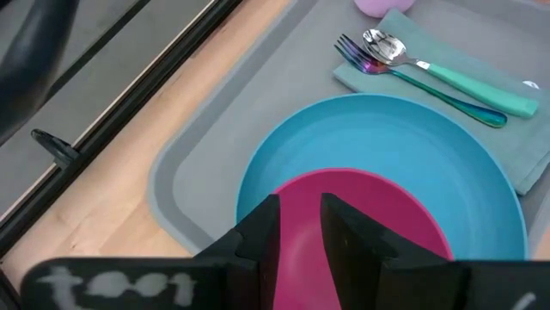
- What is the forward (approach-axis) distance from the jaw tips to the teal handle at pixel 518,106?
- 7.4 in
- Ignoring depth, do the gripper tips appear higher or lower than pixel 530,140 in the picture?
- lower
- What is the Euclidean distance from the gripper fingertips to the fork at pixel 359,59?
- 11.3 in
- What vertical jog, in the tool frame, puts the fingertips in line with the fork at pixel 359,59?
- 2.1 in up
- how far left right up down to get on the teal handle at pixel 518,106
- 9.4 in to the right, 0.3 in up
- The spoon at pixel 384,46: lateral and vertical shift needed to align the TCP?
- 4.8 in to the right, 2.7 in up
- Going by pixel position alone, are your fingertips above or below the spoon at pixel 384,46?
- below
